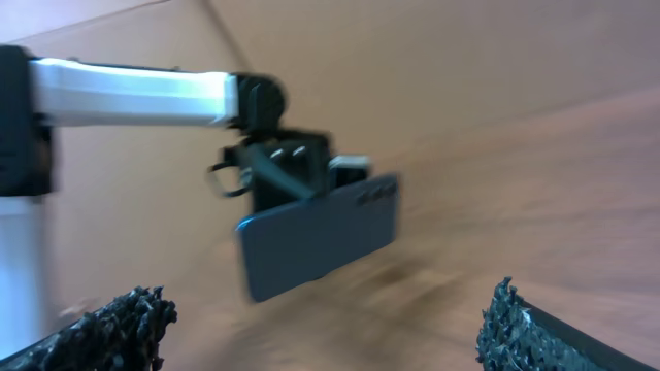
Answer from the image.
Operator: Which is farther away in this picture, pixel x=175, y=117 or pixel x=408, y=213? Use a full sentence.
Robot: In terms of distance to the camera, between pixel x=175, y=117 and pixel x=408, y=213 the larger belongs to pixel x=408, y=213.
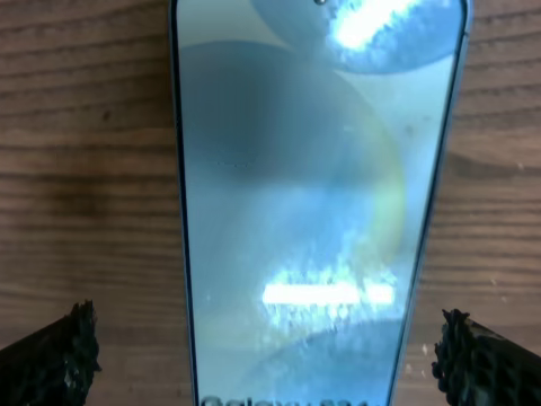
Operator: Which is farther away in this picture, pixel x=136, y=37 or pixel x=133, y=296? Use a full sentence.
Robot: In terms of distance to the camera, between pixel x=136, y=37 and pixel x=133, y=296 the larger belongs to pixel x=133, y=296.
